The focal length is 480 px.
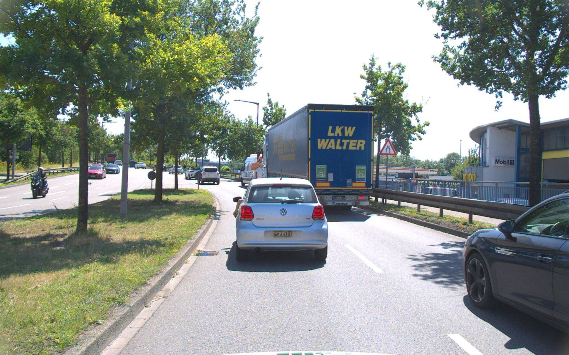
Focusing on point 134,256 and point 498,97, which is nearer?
point 134,256

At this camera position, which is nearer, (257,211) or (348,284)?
(348,284)

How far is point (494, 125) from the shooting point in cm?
3500

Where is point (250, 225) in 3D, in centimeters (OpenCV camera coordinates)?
(-66, 83, 811)

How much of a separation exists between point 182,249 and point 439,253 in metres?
5.01

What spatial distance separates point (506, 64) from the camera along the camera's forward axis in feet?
40.8

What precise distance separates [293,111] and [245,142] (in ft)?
132

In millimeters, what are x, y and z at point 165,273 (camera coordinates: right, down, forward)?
(-1749, 1335, 6786)

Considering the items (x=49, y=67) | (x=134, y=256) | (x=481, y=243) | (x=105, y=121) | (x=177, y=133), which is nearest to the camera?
(x=481, y=243)

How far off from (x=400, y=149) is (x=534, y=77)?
1254 cm

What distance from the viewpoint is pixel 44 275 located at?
6.51 meters

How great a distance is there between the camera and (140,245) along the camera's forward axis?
30.7 ft

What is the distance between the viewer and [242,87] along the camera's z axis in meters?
22.2

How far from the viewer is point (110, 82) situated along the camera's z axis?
9.45 metres

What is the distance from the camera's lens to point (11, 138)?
133 feet

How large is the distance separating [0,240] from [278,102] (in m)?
39.9

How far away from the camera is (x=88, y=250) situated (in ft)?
29.0

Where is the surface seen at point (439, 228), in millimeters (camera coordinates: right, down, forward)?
(4318, 1485, 13738)

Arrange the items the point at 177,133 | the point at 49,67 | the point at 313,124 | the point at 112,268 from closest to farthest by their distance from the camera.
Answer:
the point at 112,268
the point at 49,67
the point at 313,124
the point at 177,133

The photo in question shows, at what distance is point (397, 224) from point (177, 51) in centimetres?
863

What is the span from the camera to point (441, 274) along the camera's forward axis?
7.46 meters

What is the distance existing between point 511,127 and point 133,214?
2884cm

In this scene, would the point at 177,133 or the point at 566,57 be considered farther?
the point at 177,133
